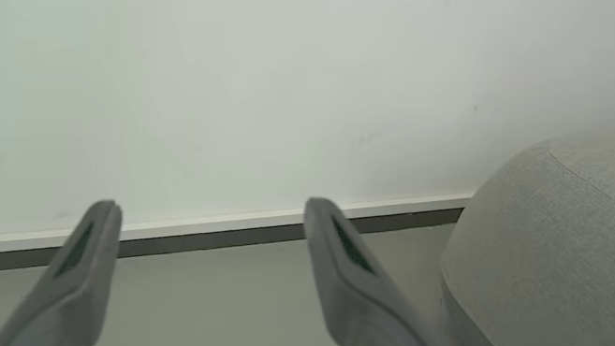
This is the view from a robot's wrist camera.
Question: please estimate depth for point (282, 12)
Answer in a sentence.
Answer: Seen from the camera, point (282, 12) lies at a depth of 0.624 m.

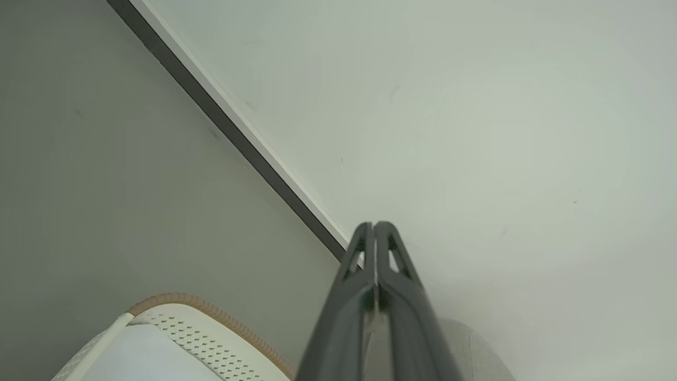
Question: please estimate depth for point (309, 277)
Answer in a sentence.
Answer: Seen from the camera, point (309, 277) lies at a depth of 0.796 m.

